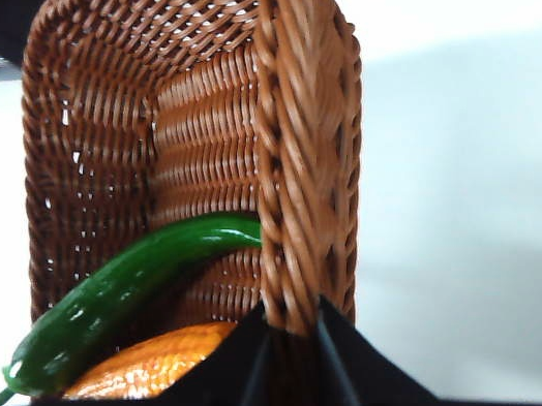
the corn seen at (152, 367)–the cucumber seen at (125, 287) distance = 4.1 cm.
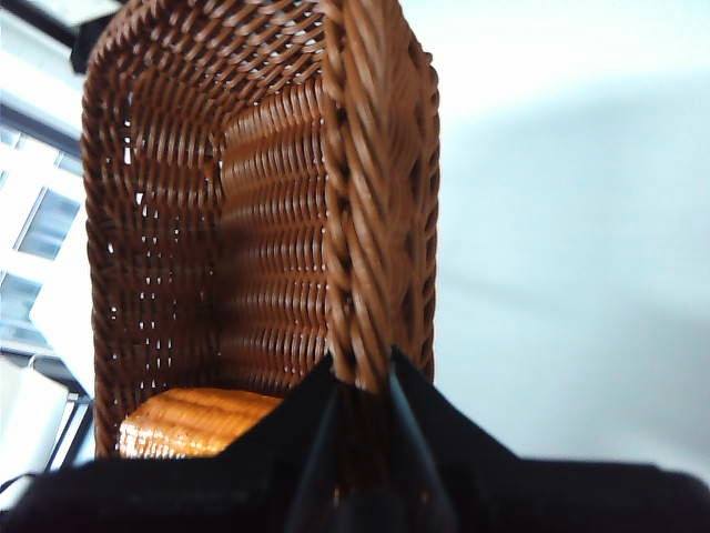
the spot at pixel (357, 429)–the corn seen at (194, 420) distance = 12.2 cm.
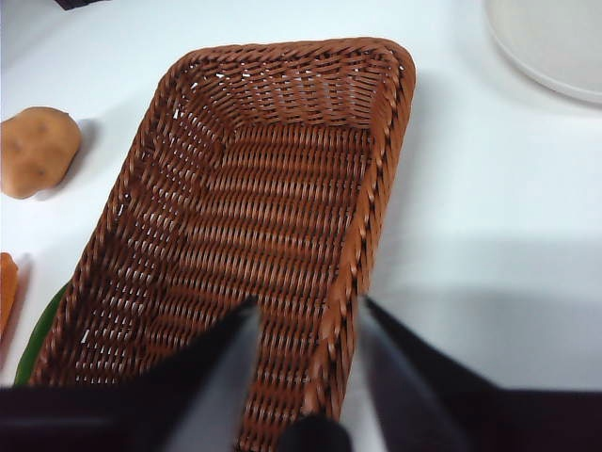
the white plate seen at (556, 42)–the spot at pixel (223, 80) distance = 24.5 cm.
